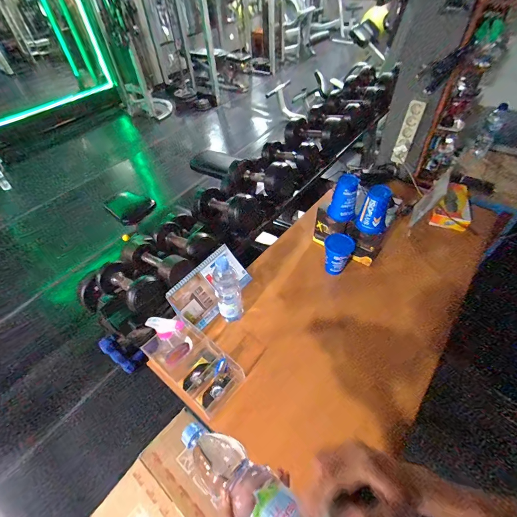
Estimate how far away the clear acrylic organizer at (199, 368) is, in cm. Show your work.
Edge pixels: (145, 322), (229, 396)
Actual span ≈ 28.7 cm
Span in pixels = sqrt((229 - 145)^2 + (396 - 322)^2) = 112 px
Focal length ≈ 290 px
Depth = focal length * actual span / span in pixels = 290 * 28.7 / 112 = 74.3 cm
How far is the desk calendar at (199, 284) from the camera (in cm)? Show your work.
Edge pixels: (177, 315), (239, 262)
Actual span ≈ 24.9 cm
Span in pixels = sqrt((239 - 177)^2 + (315 - 262)^2) = 82 px
Depth = focal length * actual span / span in pixels = 290 * 24.9 / 82 = 88.1 cm
